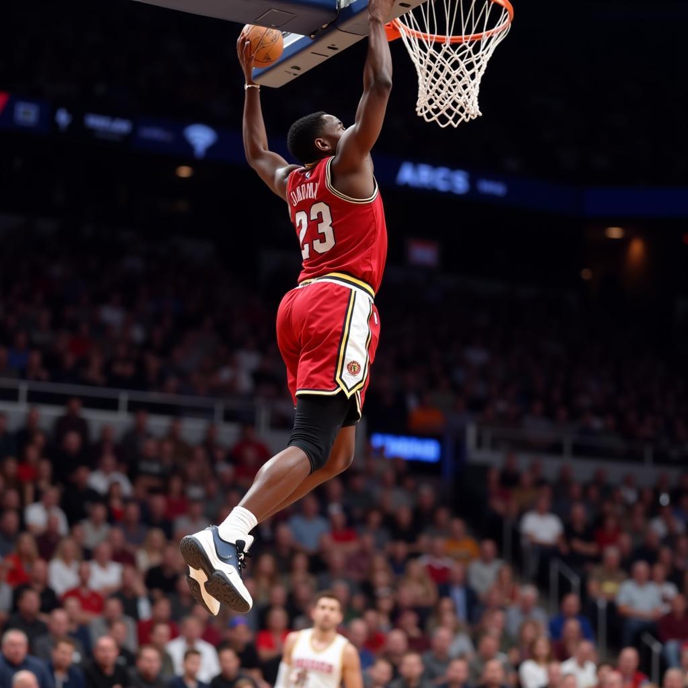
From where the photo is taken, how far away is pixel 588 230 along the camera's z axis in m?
22.7

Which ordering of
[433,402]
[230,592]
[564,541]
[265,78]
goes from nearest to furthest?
[230,592], [265,78], [564,541], [433,402]

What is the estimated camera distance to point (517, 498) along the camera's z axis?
15359mm

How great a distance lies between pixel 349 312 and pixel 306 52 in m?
1.38

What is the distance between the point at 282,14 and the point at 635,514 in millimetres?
11384

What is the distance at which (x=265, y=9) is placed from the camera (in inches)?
209

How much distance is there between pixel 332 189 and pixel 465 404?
496 inches

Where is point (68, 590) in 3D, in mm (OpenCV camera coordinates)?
(-2503, 2235, 10977)

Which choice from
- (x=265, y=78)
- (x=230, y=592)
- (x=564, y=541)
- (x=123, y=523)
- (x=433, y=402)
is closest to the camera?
(x=230, y=592)

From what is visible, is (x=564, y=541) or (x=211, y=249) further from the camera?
(x=211, y=249)

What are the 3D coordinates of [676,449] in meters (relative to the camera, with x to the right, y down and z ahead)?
(4.94, 1.57, 17.94)

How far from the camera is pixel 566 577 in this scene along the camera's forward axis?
46.9 ft

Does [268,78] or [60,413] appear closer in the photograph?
[268,78]

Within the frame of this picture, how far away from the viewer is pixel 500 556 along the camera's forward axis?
49.2ft

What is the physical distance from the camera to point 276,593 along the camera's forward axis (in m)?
11.3

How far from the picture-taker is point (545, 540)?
14664 mm

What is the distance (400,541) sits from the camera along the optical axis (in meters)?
13.3

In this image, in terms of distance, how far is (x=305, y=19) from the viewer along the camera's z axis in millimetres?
5410

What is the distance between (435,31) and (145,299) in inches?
416

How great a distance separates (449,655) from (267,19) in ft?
25.3

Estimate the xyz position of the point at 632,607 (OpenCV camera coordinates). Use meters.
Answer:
(3.26, 2.97, 13.66)

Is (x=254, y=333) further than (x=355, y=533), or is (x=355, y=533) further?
(x=254, y=333)

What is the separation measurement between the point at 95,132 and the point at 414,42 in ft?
37.1
